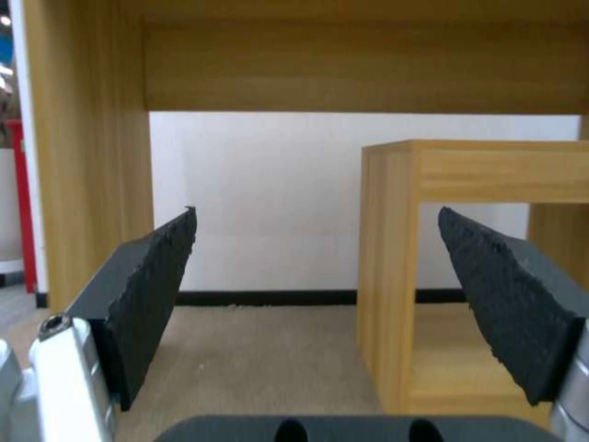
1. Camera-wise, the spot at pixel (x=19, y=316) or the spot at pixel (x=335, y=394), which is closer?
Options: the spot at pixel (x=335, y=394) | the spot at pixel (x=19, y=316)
the spot at pixel (x=335, y=394)
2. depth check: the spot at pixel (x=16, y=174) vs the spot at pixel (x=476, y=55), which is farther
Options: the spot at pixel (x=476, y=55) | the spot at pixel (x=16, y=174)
the spot at pixel (x=16, y=174)
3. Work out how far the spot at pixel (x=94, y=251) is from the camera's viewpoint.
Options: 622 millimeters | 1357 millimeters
622 millimeters
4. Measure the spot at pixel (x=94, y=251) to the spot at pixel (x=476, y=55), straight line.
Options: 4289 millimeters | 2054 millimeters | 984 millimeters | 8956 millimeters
984 millimeters
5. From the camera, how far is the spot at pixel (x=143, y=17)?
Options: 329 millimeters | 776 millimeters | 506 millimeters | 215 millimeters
776 millimeters
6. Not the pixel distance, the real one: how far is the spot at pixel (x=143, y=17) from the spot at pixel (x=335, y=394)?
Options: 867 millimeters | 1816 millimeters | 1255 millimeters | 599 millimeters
867 millimeters
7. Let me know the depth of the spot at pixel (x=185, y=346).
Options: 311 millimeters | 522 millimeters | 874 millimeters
874 millimeters
